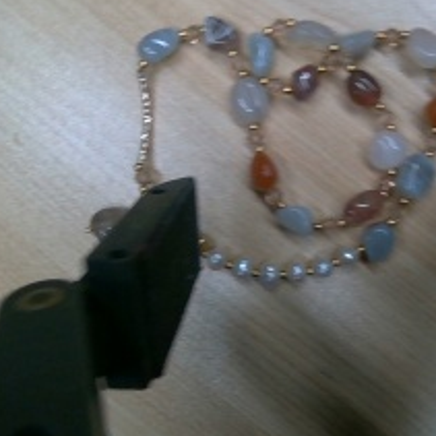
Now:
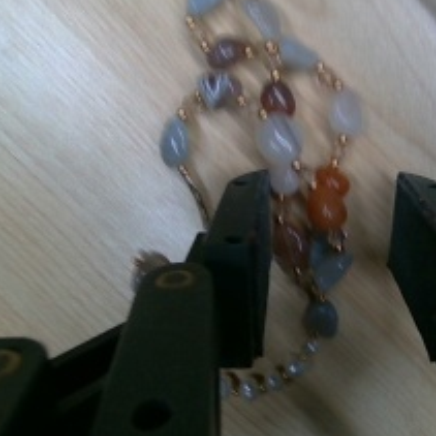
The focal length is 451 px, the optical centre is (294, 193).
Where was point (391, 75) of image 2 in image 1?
[389, 7]
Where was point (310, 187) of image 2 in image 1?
moved
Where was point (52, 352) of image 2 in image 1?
hidden
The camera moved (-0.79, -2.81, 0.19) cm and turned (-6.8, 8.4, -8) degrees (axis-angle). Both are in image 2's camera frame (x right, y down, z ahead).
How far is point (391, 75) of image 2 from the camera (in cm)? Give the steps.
Match in image 1: (389, 7)
Lens distortion: small
Without the rotation = (389, 7) rotated by (6.8, -8.4, 8) degrees = (354, -42)
Parallax in y = -42 − 75 = -117 px
Pixels from centre = -42 − 193 = -235 px
Depth = (focal length × move down − pixels from centre × move ahead) / parallax = (451 × (-2.81) − (-235) × 0.19) / (-117) = (-1267.31 − (-44.65)) / (-117) = -1222.66 / (-117) = 10.5 cm
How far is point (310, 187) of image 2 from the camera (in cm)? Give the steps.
Match in image 1: it moved, so can't triangulate
Estimated depth ≈ 10.6 cm
